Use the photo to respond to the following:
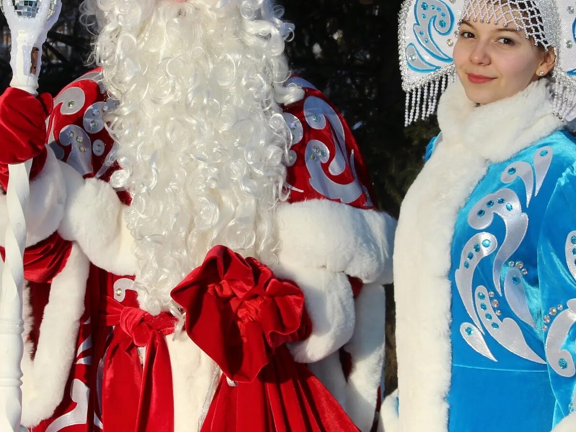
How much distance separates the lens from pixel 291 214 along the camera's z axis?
273cm

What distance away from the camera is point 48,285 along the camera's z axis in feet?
9.71

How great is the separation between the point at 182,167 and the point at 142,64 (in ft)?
1.13

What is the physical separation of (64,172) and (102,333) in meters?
0.52

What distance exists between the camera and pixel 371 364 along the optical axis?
2.87 m

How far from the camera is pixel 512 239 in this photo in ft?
6.99

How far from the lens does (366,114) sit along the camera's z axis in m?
5.07

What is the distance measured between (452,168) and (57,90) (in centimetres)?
290

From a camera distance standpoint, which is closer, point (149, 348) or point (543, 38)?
point (543, 38)

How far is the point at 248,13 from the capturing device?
292 centimetres

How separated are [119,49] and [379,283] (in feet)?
3.30

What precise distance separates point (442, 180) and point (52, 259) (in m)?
1.15

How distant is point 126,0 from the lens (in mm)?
2886

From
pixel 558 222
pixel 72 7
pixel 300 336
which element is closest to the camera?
pixel 558 222

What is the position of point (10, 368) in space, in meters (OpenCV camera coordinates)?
(-0.62, 0.34, 2.32)

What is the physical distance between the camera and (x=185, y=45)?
9.39 ft

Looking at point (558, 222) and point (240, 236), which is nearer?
point (558, 222)

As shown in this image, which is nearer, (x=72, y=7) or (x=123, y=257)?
(x=123, y=257)

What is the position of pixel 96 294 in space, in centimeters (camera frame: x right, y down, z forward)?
(-56, 23, 299)

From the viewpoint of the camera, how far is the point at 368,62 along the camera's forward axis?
5.02 m

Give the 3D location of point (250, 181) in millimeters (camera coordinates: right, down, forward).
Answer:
(-100, -94, 2735)

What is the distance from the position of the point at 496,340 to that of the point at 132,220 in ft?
3.63

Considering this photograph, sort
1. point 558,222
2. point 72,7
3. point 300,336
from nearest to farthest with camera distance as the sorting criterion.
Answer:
point 558,222 → point 300,336 → point 72,7
